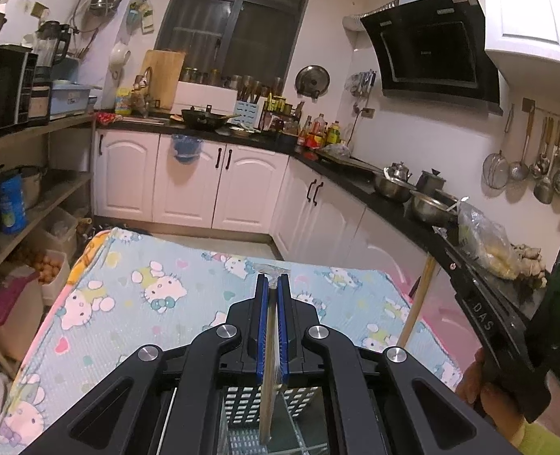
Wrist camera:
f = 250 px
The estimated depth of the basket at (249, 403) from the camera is 21 centimeters.
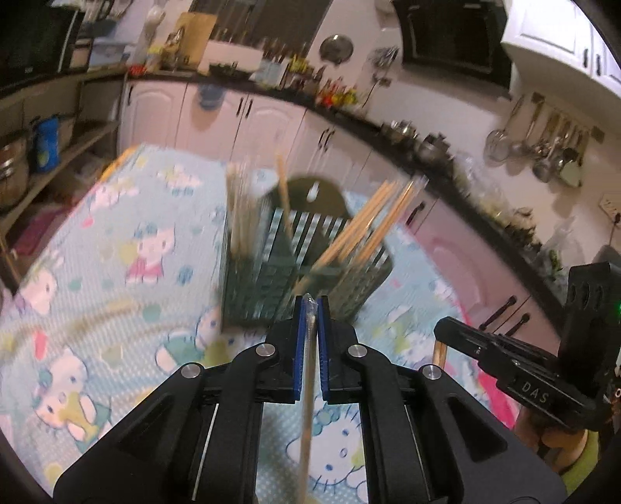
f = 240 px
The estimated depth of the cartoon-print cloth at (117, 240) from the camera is 26 centimeters.
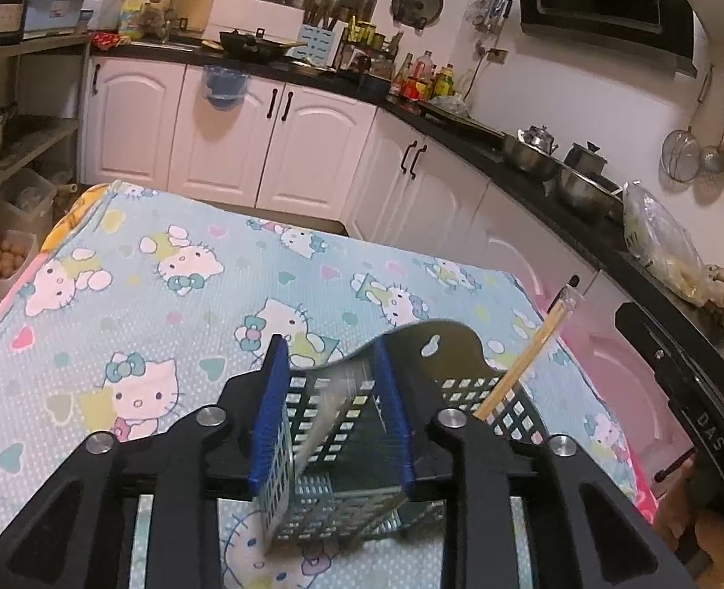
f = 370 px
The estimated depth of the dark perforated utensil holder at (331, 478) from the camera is 27 centimeters.
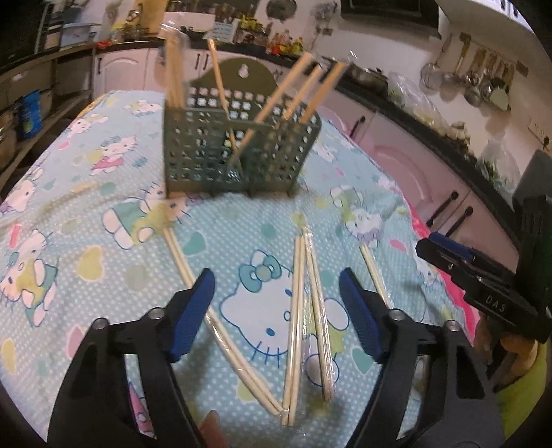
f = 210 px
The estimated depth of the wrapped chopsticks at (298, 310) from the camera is 18 centimeters.
